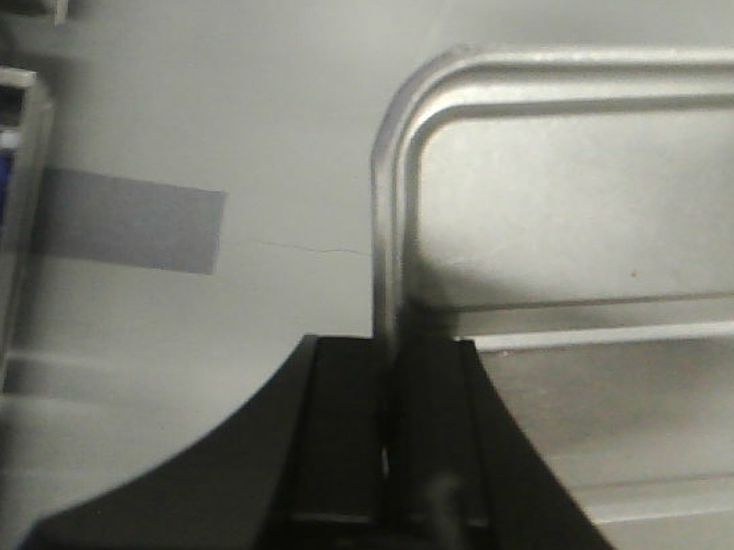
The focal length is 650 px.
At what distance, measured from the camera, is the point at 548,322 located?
5.55 inches

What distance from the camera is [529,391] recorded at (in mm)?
150

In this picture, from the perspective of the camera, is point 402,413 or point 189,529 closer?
point 189,529

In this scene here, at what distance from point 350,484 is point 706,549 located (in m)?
0.14

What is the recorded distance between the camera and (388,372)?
111 mm

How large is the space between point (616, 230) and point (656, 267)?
13mm

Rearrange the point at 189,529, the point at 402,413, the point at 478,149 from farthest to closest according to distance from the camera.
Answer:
1. the point at 478,149
2. the point at 402,413
3. the point at 189,529

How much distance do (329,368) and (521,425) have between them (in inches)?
2.64

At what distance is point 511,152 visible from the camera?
0.13m

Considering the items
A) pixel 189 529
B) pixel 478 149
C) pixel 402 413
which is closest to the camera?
pixel 189 529

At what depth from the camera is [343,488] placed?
0.261 feet

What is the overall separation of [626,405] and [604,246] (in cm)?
4.3

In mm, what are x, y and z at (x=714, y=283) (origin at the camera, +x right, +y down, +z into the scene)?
(77, 2, 146)

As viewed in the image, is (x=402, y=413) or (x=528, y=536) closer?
(x=528, y=536)

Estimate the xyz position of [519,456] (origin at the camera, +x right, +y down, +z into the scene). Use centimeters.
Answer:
(1.9, 2.3, 8.3)

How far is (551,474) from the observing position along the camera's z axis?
79 mm

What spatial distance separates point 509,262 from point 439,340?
0.109 ft

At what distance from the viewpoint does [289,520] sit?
0.242 feet

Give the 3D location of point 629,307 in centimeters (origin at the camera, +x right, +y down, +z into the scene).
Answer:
(5.7, 0.7, 14.4)

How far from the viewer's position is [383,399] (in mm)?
103

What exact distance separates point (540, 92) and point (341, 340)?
0.204ft

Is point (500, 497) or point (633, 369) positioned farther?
point (633, 369)

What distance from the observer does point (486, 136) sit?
130mm
